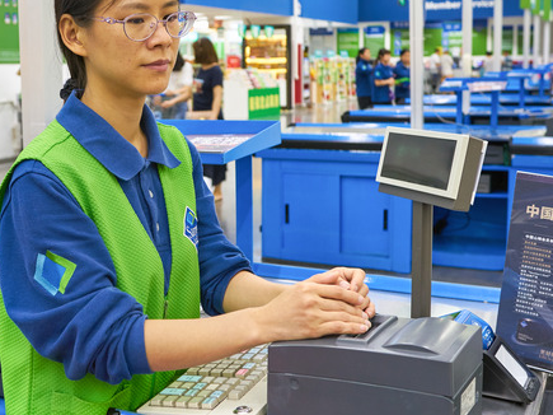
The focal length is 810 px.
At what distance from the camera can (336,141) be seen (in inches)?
225

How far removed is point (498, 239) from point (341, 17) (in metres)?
19.7

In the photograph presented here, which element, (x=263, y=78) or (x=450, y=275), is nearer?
(x=450, y=275)

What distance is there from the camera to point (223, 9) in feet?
48.6

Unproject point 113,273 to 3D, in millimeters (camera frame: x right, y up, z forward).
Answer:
(-260, -104, 1293)

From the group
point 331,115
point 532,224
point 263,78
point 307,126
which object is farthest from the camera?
point 331,115

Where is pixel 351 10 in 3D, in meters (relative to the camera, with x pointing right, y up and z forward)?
(2.39, 6.26, 25.87)

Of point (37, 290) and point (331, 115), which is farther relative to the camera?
point (331, 115)

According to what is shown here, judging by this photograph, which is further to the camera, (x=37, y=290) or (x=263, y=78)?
(x=263, y=78)

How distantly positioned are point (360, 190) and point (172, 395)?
441 cm

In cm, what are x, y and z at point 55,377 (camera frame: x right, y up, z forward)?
(-37, -28, 136)

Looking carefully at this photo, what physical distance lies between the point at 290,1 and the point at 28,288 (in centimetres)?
1799

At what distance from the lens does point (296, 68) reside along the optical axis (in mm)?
20658

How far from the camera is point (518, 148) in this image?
5.46 meters

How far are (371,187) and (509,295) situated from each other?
4.00 meters

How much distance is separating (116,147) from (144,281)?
24 centimetres

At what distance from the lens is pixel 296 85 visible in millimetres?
21263

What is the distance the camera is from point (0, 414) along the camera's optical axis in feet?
6.53

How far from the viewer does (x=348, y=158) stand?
223 inches

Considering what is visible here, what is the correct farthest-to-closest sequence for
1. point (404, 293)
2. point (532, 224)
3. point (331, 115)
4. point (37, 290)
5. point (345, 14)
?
point (345, 14) > point (331, 115) > point (404, 293) > point (532, 224) > point (37, 290)

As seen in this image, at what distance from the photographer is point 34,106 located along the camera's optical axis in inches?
102

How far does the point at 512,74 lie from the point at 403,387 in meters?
12.3

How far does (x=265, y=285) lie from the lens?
1.57 meters
